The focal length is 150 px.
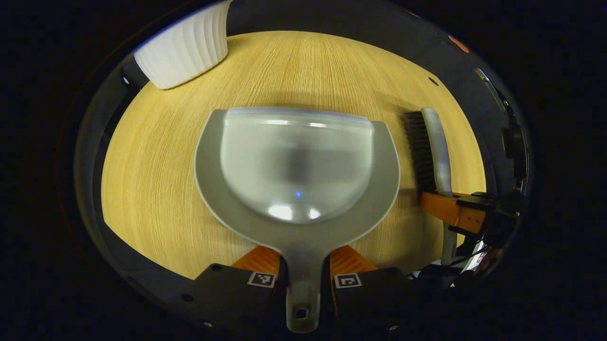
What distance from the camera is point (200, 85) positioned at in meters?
0.17

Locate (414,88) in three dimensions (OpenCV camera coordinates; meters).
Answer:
(0.263, -0.226, 0.227)

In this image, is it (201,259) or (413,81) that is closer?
(201,259)

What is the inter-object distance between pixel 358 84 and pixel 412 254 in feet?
1.01

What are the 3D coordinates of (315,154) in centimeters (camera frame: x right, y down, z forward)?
(1.2, -2.1, 15.0)

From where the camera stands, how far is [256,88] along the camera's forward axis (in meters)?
0.17

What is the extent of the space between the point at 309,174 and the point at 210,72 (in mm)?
276

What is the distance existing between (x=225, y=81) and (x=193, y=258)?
28.6 cm

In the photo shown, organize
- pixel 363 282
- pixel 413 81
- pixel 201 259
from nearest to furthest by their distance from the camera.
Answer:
pixel 363 282 → pixel 201 259 → pixel 413 81

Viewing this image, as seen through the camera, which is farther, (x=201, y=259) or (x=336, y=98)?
(x=336, y=98)

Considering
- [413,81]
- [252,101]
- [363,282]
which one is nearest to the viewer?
[363,282]

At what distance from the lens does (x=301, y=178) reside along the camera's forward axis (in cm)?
14.6

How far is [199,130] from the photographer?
15.2cm

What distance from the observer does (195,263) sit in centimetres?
11.5

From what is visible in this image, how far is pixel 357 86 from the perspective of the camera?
19.5cm

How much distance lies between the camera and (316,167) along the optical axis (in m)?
0.15

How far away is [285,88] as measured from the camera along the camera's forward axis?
0.584 ft

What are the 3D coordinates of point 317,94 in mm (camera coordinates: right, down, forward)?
(19, -120, 180)

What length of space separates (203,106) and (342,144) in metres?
0.20

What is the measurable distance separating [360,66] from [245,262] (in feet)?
1.23

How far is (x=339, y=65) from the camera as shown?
0.21 metres

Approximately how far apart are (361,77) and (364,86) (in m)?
0.03

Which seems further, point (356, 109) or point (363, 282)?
point (356, 109)
